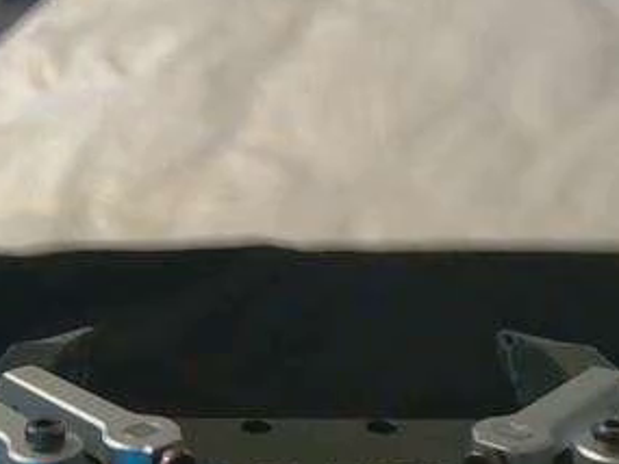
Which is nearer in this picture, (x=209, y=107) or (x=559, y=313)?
(x=559, y=313)

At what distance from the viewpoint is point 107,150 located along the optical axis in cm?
53.2

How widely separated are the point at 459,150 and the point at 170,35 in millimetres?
315

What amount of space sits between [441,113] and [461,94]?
1.6cm

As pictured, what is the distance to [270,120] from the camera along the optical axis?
504 mm

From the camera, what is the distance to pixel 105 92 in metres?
0.614

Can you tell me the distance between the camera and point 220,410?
12.33 inches

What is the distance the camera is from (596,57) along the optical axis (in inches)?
17.17

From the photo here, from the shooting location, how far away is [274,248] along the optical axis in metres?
0.358

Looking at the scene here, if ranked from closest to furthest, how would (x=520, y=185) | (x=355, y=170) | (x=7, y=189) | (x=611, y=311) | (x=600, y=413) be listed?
(x=600, y=413)
(x=611, y=311)
(x=520, y=185)
(x=355, y=170)
(x=7, y=189)

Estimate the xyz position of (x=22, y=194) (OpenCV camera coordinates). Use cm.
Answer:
(-18.4, -2.4, 53.8)

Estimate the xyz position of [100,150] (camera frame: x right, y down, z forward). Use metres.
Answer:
(-0.133, -0.052, 0.536)

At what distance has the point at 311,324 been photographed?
325 millimetres

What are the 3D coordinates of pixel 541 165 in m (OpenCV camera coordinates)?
(0.104, -0.030, 0.388)

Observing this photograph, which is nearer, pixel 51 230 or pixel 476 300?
pixel 476 300

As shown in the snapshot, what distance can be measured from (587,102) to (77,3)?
60.4cm

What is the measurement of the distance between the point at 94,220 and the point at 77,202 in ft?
0.089

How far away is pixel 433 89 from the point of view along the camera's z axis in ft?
1.523

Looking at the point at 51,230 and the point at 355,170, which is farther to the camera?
the point at 51,230

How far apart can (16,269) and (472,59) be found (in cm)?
26.5

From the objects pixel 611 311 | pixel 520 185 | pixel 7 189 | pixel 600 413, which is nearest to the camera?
pixel 600 413

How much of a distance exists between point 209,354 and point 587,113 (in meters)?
0.214

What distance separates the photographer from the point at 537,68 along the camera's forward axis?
0.446 meters
